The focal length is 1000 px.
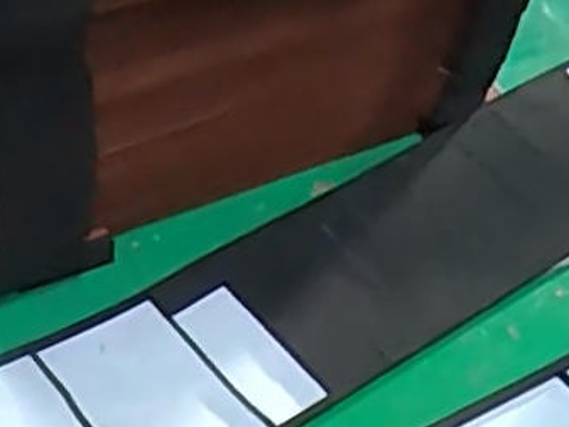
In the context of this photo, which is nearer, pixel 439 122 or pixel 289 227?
pixel 289 227

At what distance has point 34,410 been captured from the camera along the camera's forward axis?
0.403 meters

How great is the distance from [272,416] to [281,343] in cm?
3.8

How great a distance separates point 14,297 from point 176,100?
119mm

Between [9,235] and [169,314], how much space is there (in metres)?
0.081

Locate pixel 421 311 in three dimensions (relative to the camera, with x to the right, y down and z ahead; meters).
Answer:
(0.064, 0.046, 0.476)

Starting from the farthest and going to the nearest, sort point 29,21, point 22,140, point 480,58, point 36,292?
point 480,58 > point 36,292 > point 22,140 > point 29,21

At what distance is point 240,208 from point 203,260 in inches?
2.18

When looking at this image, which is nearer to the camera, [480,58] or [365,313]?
[365,313]

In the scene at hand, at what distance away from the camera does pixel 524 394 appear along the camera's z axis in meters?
0.445

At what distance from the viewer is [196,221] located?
1.678 ft

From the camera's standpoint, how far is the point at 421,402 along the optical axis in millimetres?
438

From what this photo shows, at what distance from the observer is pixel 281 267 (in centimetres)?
47.4

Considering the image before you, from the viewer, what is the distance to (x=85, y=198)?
1.488 ft

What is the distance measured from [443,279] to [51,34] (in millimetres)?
222

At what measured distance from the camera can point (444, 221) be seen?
0.516m

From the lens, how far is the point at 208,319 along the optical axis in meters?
0.454

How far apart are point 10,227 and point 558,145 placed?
30.1 cm

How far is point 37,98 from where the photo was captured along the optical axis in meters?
0.398

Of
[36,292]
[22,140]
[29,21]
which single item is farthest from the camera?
[36,292]

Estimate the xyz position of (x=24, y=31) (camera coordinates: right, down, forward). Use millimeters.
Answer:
(-95, -66, 367)

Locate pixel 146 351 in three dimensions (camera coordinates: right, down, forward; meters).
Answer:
(-0.061, 0.061, 0.439)

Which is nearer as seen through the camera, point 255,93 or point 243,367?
point 243,367
